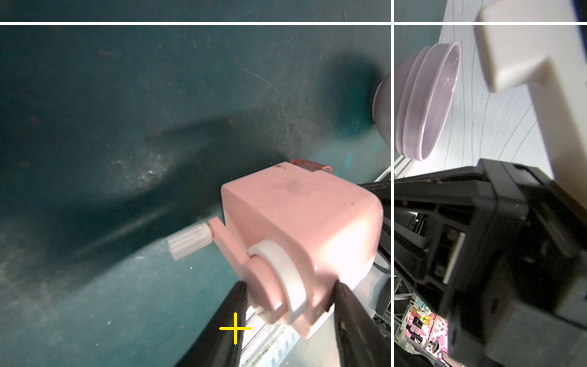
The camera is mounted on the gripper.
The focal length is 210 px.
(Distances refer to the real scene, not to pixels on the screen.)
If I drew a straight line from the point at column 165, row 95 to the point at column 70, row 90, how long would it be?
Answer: ~2.9 cm
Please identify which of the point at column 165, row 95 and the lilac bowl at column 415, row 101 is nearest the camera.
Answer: The point at column 165, row 95
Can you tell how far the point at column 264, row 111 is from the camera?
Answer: ~13.1 cm
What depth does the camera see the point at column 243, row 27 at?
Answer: ~10.7 cm
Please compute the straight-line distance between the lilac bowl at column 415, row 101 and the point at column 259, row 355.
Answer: ~28.2 cm
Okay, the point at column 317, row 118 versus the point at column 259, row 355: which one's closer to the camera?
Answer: The point at column 317, row 118
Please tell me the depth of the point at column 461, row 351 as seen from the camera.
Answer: ~9.6 cm
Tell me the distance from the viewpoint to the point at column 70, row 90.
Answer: ~7.0 cm
